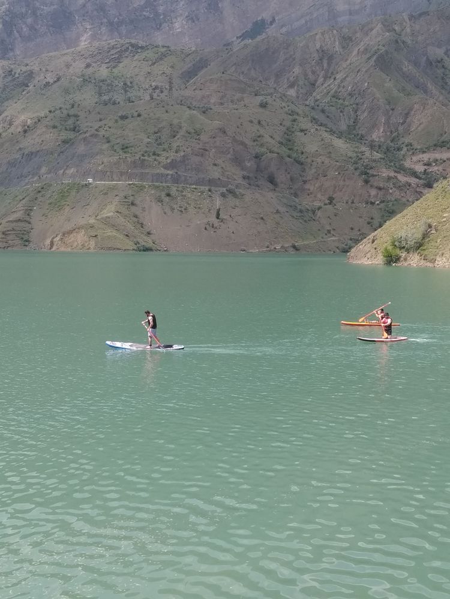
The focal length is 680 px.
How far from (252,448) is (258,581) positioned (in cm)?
893

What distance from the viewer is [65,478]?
2131 cm

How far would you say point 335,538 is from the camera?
17344 millimetres

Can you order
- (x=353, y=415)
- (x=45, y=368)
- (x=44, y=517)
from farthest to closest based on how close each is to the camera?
(x=45, y=368)
(x=353, y=415)
(x=44, y=517)

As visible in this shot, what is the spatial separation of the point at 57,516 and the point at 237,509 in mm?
4930

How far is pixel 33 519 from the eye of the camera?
18406mm

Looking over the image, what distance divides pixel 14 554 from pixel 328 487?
9.29 m

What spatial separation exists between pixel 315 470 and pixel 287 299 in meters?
54.0

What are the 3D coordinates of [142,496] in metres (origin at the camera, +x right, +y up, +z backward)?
(-2.42, -5.79, -19.94)

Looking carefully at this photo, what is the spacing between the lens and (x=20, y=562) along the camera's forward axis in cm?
1622

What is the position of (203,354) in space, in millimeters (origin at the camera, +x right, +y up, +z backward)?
(-1330, -3427, -42500)

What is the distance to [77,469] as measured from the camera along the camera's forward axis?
22.1 metres

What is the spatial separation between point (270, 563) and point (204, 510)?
3.36 m

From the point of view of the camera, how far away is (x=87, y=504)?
19.4 meters

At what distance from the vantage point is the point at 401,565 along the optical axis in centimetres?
1612

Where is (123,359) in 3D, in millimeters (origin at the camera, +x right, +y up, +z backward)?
(-6102, -3603, -41094)

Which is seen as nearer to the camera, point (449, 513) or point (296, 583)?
point (296, 583)

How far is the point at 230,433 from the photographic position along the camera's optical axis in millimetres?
26000

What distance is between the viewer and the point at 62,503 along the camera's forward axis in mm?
19469

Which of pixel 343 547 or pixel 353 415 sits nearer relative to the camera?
pixel 343 547

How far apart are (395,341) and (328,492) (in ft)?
97.6

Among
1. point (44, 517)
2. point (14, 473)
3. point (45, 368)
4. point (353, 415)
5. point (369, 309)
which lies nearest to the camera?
point (44, 517)

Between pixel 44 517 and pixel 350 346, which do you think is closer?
pixel 44 517
